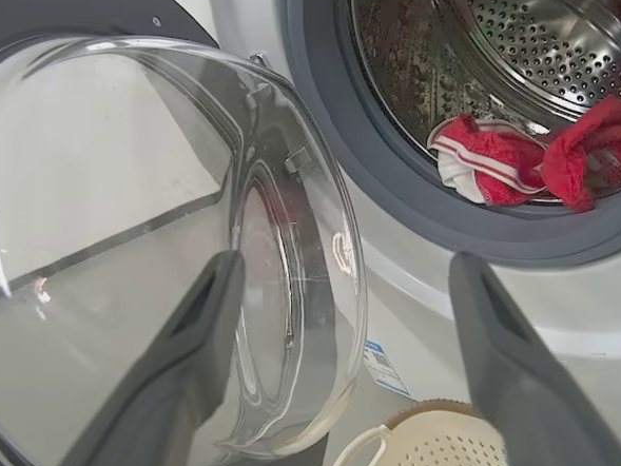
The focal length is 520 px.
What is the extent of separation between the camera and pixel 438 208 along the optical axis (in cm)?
46.6

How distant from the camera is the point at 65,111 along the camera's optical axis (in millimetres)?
222

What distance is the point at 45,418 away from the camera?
0.697ft

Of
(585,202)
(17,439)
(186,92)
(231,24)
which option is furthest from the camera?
(231,24)

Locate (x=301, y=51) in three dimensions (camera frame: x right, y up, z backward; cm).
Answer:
(-0.8, 15.4, -42.5)

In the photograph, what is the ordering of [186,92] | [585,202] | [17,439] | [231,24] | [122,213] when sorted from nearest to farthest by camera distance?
[17,439]
[122,213]
[186,92]
[585,202]
[231,24]

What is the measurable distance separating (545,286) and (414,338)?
7.85 inches

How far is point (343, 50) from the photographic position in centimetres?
45.9

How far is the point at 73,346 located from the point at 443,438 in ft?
1.467

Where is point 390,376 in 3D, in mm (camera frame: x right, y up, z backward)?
(109, -192, -709)

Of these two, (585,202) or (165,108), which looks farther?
(585,202)

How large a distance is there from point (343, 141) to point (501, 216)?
0.153 meters

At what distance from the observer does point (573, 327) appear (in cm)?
41.5

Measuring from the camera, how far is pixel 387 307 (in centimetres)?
57.7

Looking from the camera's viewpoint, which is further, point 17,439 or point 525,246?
point 525,246

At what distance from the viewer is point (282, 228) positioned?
300mm

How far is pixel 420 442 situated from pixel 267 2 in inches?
18.07

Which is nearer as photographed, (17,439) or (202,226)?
(17,439)

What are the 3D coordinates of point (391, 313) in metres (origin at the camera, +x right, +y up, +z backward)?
(0.091, -0.089, -0.580)

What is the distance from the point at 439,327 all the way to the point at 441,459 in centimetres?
15.0

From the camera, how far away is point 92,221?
0.223 meters

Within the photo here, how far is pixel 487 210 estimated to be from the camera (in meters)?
0.454

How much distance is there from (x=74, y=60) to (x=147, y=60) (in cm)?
3.5
